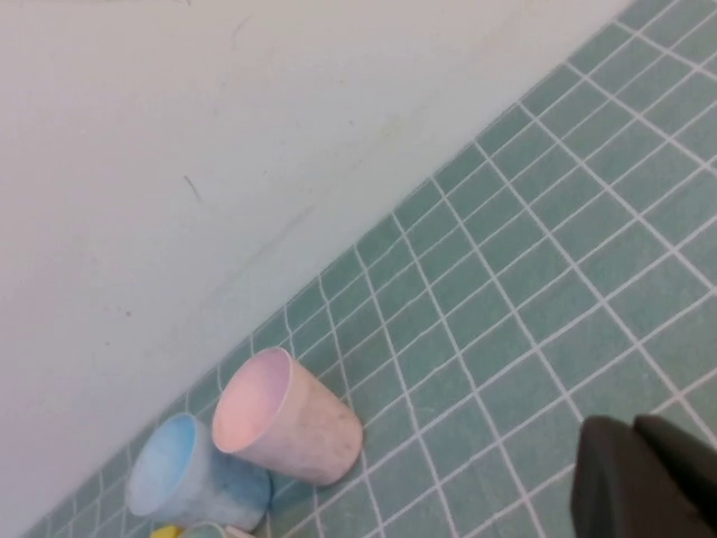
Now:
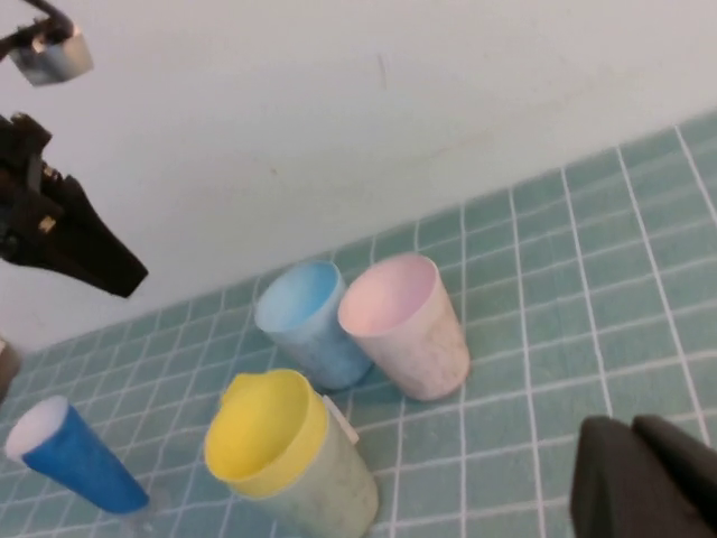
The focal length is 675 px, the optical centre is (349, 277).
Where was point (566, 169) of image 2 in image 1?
[395, 212]
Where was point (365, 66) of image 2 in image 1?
[172, 185]
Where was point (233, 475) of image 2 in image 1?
out of view
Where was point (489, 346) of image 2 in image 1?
[375, 404]
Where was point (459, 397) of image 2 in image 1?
[362, 466]
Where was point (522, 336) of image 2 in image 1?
[400, 382]
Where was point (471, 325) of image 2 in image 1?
[354, 390]
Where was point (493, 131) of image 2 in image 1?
[316, 201]
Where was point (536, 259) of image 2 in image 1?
[392, 303]
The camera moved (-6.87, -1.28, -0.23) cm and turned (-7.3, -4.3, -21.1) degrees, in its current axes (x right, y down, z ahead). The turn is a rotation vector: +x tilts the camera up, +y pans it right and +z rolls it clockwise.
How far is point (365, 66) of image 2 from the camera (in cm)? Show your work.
Same point in image 1: (172, 185)
Lens distortion: small
Without the rotation = (172, 185) rotated by (7.3, 4.3, 21.1) degrees = (281, 49)
Disparity in x = 281 - 365 = -84 px
Pixels from centre = 281 - 349 = -68 px
Depth = (focal length * move right - pixels from centre * move ahead) / disparity = (675 * (-6.87) - (-68) * (-0.23)) / (-84) = (-4637.25 - 15.64) / (-84) = -4652.89 / (-84) = 55.4 cm
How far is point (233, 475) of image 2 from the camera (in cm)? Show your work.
Same point in image 1: out of view, so can't triangulate
Estimated depth ~ 40.3 cm
